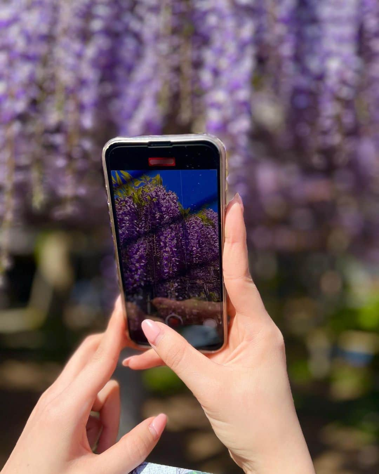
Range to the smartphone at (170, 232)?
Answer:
Roughly 40.0 cm
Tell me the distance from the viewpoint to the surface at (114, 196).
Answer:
Roughly 40.1 cm
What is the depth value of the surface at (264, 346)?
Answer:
Roughly 37.3 cm
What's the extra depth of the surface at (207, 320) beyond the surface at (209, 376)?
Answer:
Roughly 6.2 cm
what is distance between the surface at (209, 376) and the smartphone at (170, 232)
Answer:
Roughly 9.8 cm
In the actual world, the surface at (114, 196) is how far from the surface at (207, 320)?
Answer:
Roughly 10.9 cm
